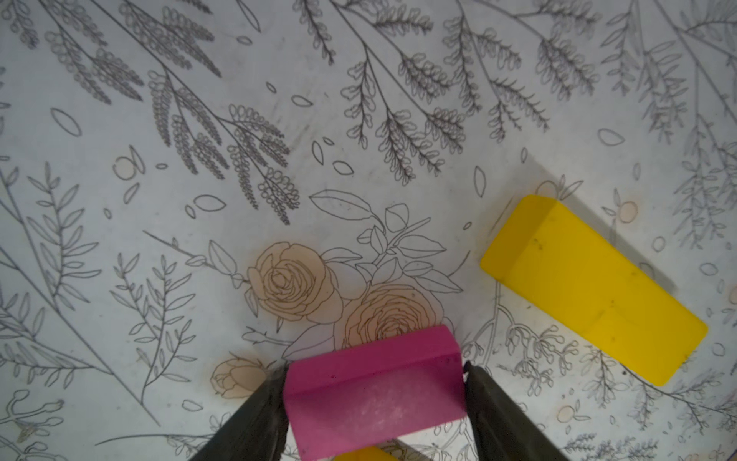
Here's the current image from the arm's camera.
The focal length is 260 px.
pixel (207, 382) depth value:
9.2 centimeters.
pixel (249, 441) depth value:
6.7 centimeters.
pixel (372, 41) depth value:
7.5 centimeters.
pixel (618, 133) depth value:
9.2 centimeters.
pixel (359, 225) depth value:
8.7 centimeters.
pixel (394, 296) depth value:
9.4 centimeters.
